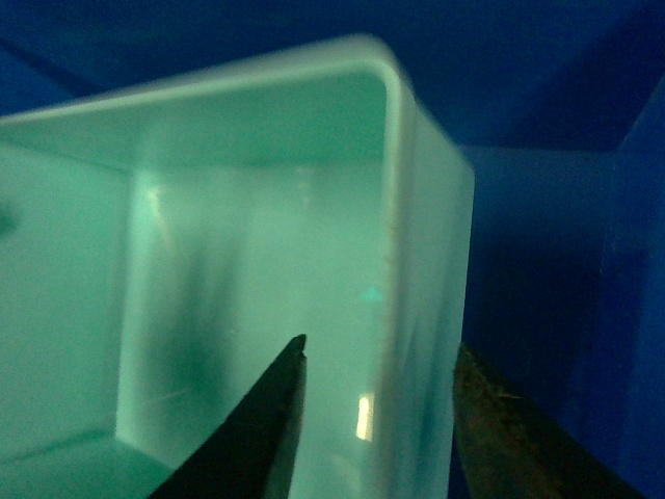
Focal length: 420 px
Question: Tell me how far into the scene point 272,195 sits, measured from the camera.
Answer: 0.244 metres

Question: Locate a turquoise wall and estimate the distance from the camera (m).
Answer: 260,209, 0.249 metres

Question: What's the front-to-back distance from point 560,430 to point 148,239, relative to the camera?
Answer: 0.237 metres

